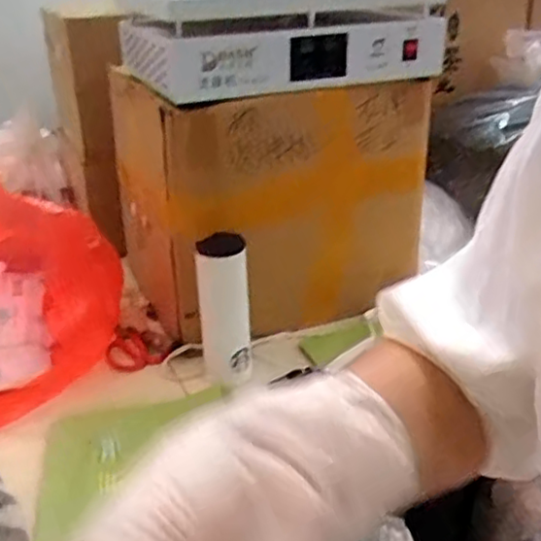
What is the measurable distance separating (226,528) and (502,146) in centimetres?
134.0

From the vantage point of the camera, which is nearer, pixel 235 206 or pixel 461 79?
pixel 235 206

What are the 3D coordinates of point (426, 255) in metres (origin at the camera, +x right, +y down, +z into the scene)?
(0.307, -0.029, 1.315)

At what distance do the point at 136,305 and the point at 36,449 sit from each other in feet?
1.07

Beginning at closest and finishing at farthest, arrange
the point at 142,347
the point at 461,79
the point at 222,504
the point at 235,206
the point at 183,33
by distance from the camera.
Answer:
the point at 222,504 < the point at 183,33 < the point at 235,206 < the point at 142,347 < the point at 461,79

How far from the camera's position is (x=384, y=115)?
1007mm

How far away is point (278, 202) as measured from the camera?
980mm

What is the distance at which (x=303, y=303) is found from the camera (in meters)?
1.08

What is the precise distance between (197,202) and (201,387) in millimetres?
265

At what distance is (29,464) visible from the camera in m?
0.87

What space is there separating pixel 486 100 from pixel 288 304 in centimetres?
83.8

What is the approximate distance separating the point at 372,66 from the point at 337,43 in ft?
0.21

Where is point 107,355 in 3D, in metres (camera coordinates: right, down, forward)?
(-0.251, 0.130, 1.024)

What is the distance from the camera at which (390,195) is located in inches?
42.39

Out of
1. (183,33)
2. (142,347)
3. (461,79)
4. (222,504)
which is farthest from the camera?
(461,79)

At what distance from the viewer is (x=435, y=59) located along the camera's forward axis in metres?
1.02

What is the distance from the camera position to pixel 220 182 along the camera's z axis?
92.2 centimetres

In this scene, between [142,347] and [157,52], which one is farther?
[142,347]

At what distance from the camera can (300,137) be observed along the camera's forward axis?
945 mm

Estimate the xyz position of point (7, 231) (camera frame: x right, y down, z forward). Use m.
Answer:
(-0.423, -0.063, 1.061)

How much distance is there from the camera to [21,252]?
3.695 ft

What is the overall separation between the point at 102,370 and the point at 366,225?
47.0 centimetres

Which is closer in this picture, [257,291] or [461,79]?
[257,291]
